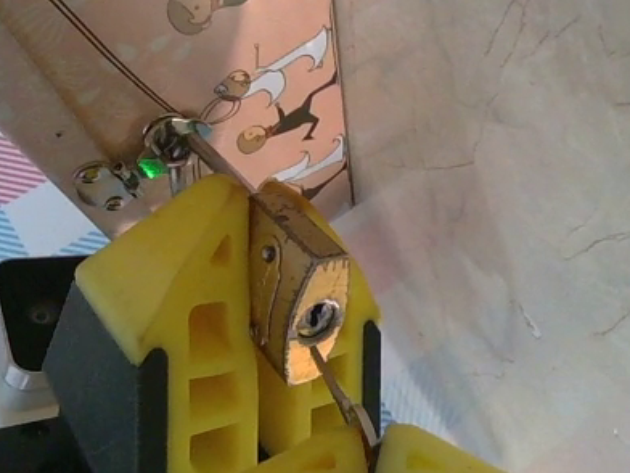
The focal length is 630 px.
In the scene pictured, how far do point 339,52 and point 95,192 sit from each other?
7.9 centimetres

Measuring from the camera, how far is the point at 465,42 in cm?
12.2

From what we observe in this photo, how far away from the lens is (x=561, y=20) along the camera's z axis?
0.093 metres

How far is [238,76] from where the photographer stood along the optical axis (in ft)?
0.557

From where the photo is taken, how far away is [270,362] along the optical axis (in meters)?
0.126

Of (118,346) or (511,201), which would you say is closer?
(118,346)

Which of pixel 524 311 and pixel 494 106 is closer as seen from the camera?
pixel 494 106

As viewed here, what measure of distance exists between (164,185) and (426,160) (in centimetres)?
7.3

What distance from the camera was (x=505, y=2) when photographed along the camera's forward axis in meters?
0.103

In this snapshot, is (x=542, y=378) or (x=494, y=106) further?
(x=542, y=378)

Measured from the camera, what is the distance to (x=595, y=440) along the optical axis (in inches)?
7.12

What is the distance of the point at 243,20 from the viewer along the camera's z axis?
15.5 centimetres

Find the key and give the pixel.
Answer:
(362, 420)

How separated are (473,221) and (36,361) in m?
0.130

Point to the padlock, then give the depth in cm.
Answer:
[291, 287], 11.7 cm

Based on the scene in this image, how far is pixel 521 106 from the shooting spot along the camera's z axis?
0.117 m

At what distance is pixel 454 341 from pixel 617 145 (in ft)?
0.573

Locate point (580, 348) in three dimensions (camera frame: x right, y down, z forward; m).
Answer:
(0.067, 0.028, 0.154)

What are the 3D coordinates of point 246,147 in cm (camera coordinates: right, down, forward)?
(-2.1, -2.7, 19.5)
